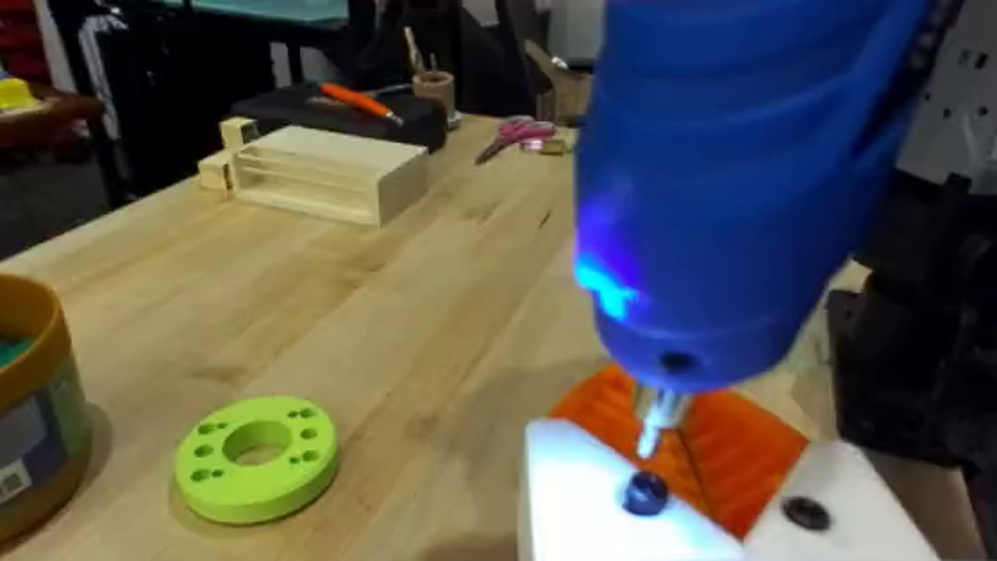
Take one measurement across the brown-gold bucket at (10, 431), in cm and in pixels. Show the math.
Actual size ≈ 14.6 cm
Opposite edges: (10, 276), (10, 542)
Apparent size = 542 - 276 = 266 px
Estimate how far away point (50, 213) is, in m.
2.62
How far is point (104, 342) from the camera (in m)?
0.48
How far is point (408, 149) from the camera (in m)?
0.72
